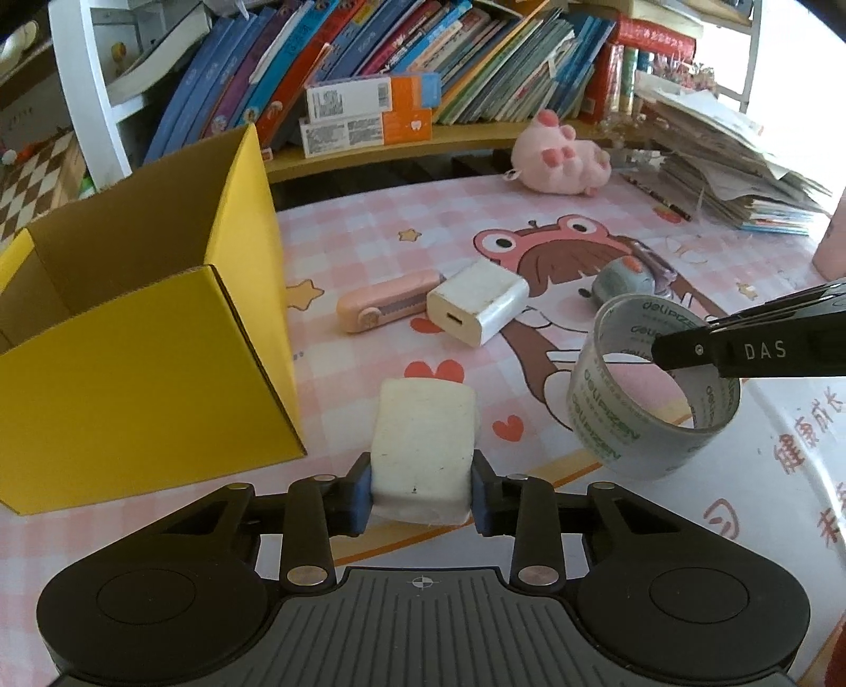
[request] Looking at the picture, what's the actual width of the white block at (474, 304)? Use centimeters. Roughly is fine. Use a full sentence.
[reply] A gripper closing on the white block at (474, 304) needs an opening of about 6 cm.
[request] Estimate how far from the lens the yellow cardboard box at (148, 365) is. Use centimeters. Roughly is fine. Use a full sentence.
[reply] From the viewpoint of this photo, the yellow cardboard box at (148, 365) is 12 cm away.
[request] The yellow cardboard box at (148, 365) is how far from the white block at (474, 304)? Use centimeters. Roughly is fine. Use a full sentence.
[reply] The distance separating the white block at (474, 304) and the yellow cardboard box at (148, 365) is roughly 17 cm.
